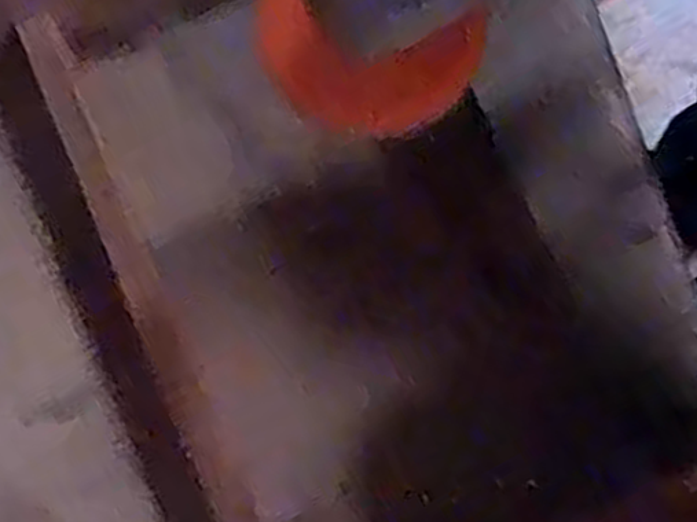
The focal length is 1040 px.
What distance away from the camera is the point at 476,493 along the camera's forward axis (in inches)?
19.64

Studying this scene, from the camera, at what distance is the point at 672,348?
512 millimetres

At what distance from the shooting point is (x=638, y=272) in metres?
0.529

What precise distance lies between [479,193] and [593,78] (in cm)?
8.3

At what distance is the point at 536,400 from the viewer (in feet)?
1.697

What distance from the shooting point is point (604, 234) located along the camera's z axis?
53.6 cm

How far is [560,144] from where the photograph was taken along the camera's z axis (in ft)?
1.780

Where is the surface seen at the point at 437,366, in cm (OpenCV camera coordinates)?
(4.6, 5.4, 53.1)

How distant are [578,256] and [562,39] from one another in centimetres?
11.2

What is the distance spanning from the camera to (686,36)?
49.86 inches

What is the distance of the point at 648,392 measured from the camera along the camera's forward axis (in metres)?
0.507

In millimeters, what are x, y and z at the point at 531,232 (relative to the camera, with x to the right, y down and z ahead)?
(95, -14, 541)

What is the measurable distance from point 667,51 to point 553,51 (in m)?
0.798

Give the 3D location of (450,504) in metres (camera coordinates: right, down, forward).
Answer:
(0.049, 0.118, 0.498)

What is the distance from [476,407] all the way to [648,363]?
0.087 m

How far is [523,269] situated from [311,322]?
113mm

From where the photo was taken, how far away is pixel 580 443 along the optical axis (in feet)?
1.652

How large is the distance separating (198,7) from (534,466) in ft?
0.981
